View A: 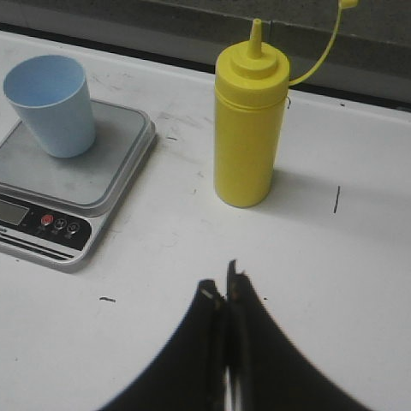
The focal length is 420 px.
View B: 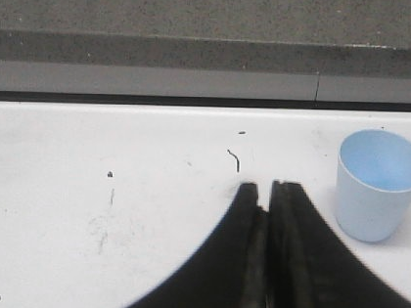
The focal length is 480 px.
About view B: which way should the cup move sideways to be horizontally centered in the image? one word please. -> left
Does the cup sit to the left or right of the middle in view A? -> left
